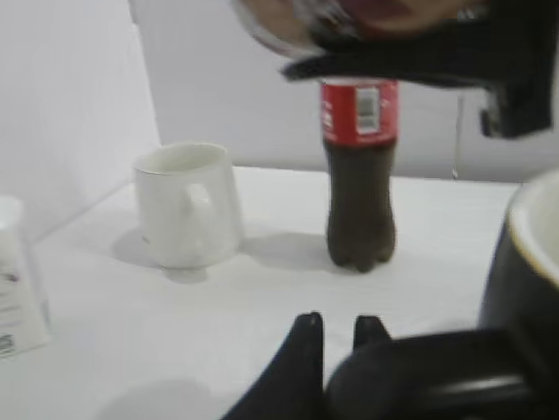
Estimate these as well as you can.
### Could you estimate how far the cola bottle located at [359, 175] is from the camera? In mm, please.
~401 millimeters

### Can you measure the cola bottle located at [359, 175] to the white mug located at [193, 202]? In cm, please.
~13 centimeters

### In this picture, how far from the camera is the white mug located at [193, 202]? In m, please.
~0.41 meters

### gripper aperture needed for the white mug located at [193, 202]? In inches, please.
~3 inches

